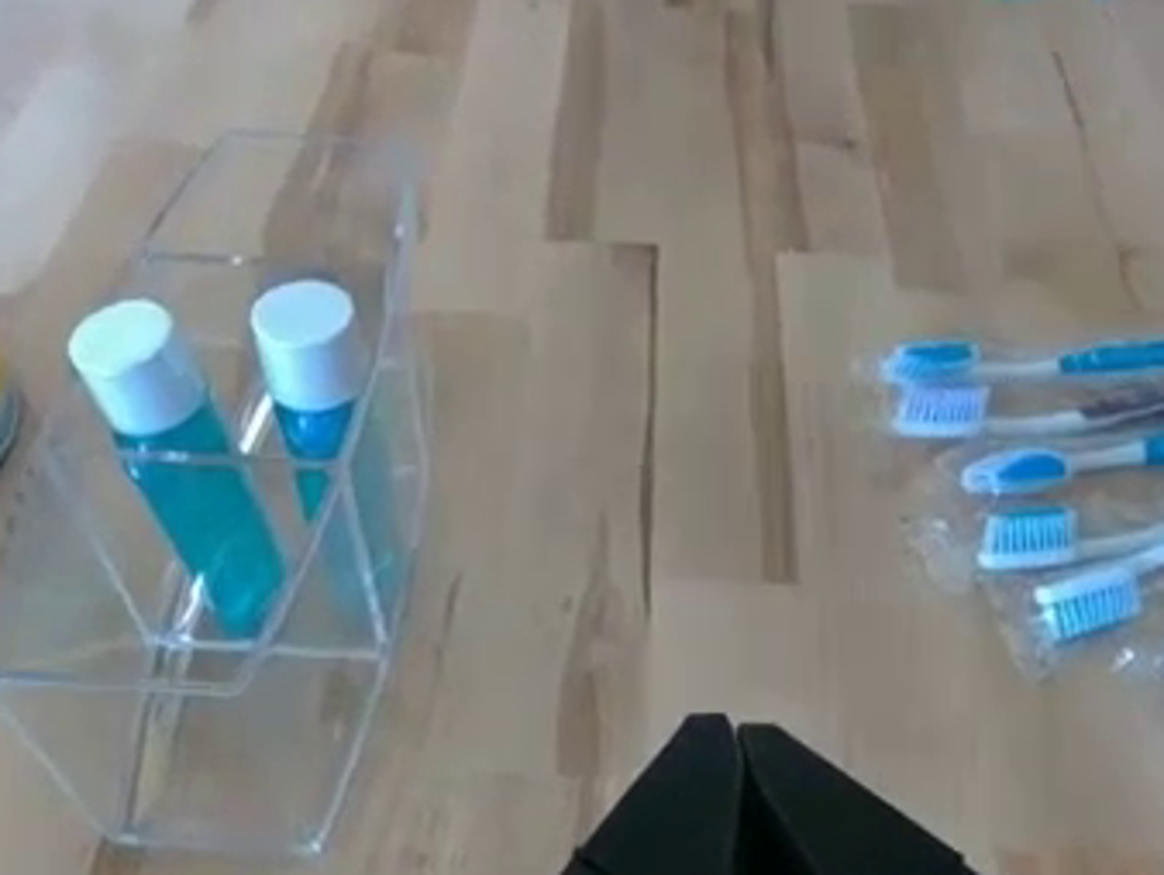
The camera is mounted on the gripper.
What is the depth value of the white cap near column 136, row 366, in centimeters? Roughly 23.3cm.
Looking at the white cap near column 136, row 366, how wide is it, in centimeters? Roughly 2.1cm.
